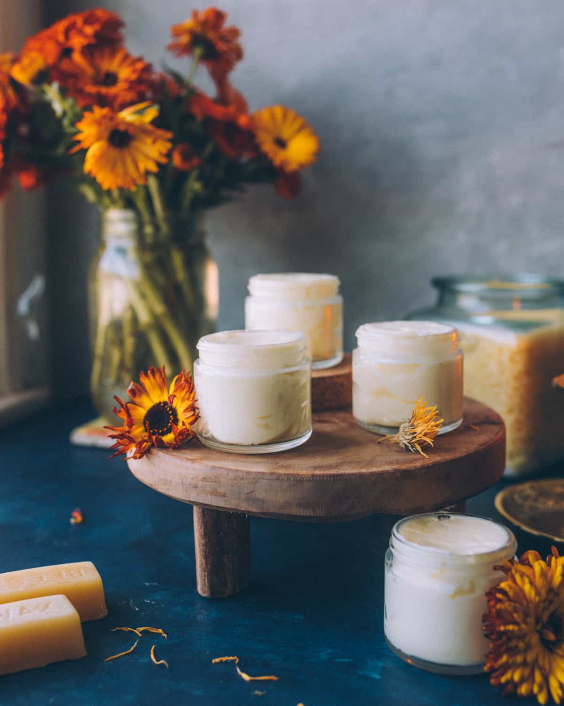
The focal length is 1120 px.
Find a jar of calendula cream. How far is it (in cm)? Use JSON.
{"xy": [442, 588], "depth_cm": 50.4}
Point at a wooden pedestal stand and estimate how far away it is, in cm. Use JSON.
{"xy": [317, 484], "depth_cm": 52.5}
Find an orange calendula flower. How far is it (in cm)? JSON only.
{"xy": [75, 35], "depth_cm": 74.9}
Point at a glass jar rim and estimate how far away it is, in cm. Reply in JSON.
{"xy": [446, 553], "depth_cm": 50.4}
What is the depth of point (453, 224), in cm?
87.5
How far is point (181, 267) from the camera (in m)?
0.818
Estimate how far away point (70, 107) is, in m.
0.764
